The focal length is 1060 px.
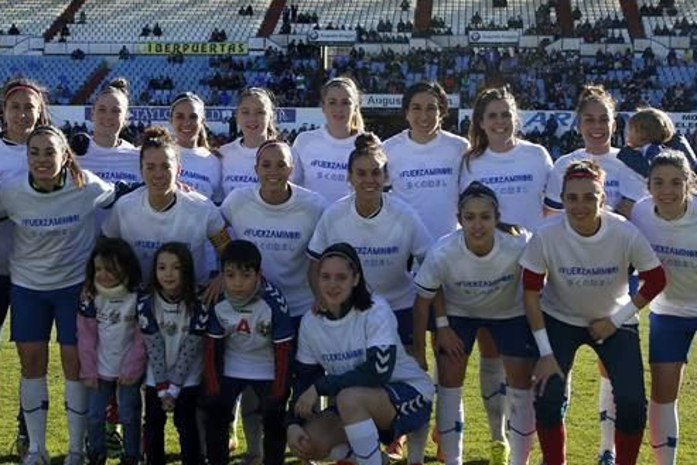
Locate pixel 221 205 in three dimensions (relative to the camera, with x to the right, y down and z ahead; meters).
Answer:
(-0.76, -0.16, 6.30)

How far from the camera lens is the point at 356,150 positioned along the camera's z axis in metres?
5.85

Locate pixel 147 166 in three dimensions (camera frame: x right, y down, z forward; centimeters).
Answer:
(-111, -37, 575)

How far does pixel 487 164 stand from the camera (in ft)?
21.0

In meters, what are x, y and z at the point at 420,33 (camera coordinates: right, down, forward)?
(2.75, -7.69, 40.90)

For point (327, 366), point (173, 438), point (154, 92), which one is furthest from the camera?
point (154, 92)

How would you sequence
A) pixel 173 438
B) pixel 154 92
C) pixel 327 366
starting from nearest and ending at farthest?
pixel 327 366 → pixel 173 438 → pixel 154 92

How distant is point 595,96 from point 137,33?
1546 inches

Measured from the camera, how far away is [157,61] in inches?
1629

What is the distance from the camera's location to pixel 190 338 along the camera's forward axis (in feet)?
18.6

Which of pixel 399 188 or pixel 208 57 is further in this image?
pixel 208 57

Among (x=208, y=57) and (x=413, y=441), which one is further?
(x=208, y=57)

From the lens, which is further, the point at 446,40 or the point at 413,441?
the point at 446,40

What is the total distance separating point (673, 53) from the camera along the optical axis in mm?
39963

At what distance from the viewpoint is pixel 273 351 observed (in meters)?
5.64

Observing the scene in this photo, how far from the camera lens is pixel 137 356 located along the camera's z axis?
18.7ft

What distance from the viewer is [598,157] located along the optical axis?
671cm

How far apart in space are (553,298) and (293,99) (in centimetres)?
3208

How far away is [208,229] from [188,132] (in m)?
1.07

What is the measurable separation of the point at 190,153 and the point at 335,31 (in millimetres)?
35187

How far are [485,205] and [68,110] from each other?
3368cm

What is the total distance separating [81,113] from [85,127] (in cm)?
113

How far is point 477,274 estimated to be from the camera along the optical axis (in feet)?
19.1
